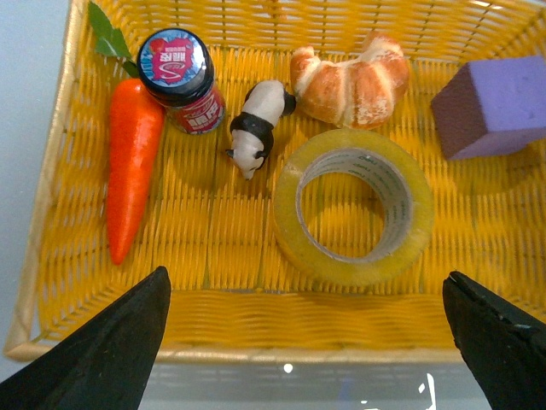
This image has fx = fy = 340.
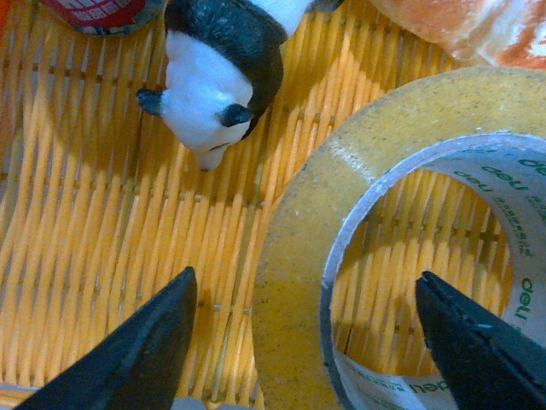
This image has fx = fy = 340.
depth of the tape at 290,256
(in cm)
7.3 centimeters
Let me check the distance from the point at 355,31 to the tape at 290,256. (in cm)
9.5 centimeters
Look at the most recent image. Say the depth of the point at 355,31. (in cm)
12.4 centimeters
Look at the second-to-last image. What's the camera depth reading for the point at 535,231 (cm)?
26.1 centimeters
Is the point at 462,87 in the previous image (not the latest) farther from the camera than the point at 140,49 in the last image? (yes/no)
yes
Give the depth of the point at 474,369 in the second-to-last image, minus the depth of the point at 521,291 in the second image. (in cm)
-2.8 centimeters
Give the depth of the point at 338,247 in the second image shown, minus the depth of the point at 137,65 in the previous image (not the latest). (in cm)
-13.5 centimeters
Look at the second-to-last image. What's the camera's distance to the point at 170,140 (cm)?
28.1 centimeters
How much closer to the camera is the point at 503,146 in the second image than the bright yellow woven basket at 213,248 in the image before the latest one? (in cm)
18.6 centimeters
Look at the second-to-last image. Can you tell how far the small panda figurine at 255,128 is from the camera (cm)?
24.1 centimeters
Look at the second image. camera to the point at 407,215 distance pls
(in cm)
12.5 centimeters
